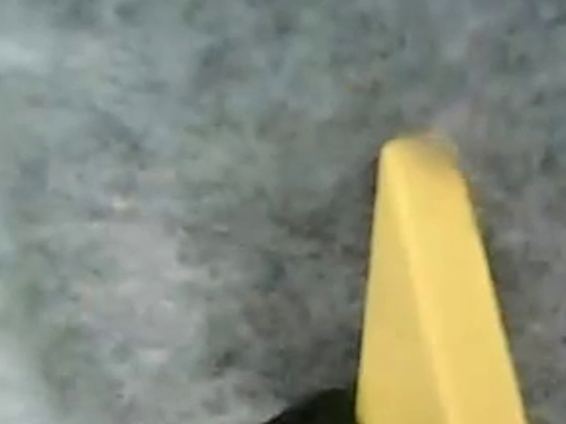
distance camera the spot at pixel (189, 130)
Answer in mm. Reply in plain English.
The range from the camera to the spot at pixel (189, 130) is 102 millimetres.

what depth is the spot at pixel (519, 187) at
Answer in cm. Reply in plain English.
Looking through the camera, the spot at pixel (519, 187) is about 9.5 centimetres away.

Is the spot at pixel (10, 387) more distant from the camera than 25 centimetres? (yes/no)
No.

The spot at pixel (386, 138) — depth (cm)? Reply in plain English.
The camera is separated from the spot at pixel (386, 138) by 9.9 centimetres.

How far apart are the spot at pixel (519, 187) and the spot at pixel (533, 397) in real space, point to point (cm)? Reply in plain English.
The 3D distance between the spot at pixel (519, 187) and the spot at pixel (533, 397) comes to 3.0 centimetres.

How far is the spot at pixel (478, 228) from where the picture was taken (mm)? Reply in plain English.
The spot at pixel (478, 228) is at a depth of 101 millimetres.

